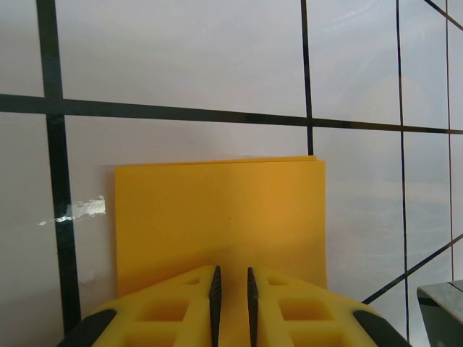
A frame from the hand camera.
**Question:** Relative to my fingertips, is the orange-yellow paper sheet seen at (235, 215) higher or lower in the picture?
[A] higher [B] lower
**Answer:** [A]

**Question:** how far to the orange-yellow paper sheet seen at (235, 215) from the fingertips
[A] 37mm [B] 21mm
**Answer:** [B]

